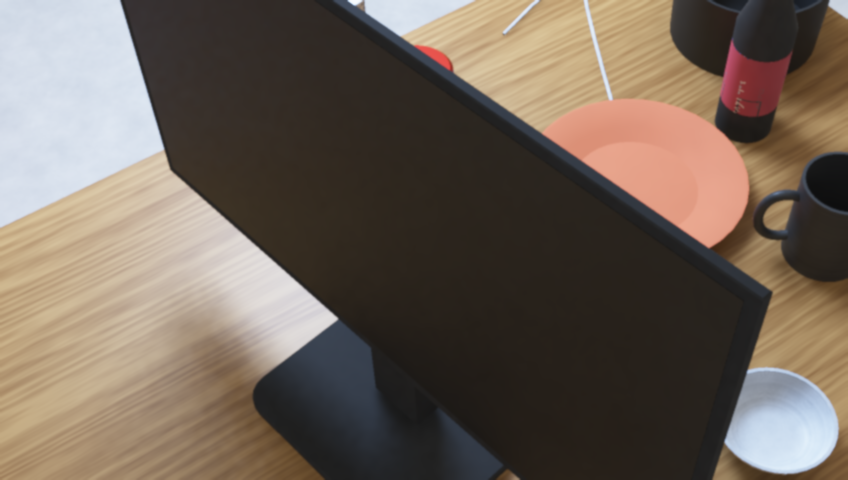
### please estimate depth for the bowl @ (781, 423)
41.0 inches

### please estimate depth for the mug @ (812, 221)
43.1 inches

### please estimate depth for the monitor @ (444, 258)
31.0 inches

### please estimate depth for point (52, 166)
83.5 inches

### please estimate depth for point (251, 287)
45.8 inches

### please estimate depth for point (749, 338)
22.9 inches

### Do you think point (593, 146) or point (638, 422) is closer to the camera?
point (638, 422)

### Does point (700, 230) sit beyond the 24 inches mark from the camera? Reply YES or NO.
YES

